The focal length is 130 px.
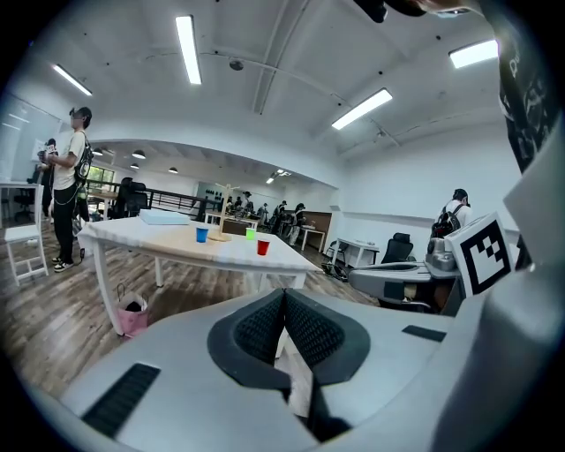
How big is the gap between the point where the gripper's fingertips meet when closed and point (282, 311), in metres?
0.022

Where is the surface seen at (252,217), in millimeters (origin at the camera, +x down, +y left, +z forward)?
(-177, 697, 3258)

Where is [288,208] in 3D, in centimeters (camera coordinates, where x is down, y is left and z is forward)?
(-76.6, -33.5, 634.9)

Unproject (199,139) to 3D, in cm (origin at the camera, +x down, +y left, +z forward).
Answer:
(-210.9, 203.4, 269.3)

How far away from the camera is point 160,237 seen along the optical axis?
560 mm

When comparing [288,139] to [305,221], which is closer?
[288,139]

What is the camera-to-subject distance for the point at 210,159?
4778mm

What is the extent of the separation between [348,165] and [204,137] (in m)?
4.377

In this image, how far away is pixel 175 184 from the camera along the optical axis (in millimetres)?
4591

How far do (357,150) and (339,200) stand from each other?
1.658m

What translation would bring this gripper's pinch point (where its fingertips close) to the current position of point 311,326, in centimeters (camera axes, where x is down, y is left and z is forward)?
(1.2, -1.1, -3.7)

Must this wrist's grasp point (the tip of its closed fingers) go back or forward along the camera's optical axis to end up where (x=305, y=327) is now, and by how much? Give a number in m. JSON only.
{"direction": "back", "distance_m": 0.032}

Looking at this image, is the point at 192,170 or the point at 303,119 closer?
the point at 303,119

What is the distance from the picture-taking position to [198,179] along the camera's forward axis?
4.917 m

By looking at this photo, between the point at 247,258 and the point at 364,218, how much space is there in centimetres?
368.3

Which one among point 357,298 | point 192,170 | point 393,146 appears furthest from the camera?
point 192,170

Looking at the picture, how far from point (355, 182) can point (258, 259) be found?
13.680ft

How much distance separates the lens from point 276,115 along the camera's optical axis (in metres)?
3.104

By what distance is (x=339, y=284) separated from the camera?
8.043ft

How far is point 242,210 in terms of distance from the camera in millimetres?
3174

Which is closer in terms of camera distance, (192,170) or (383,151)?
(383,151)

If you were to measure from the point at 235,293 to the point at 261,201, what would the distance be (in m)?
4.826

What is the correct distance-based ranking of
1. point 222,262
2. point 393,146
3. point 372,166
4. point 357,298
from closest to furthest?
point 222,262, point 357,298, point 393,146, point 372,166

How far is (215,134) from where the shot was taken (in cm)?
280.2

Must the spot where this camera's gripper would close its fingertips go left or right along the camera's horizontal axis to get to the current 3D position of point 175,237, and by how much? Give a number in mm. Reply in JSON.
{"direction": "left", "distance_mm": 601}

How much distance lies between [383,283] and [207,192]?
20.129 feet

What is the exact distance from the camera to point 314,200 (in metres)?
5.518
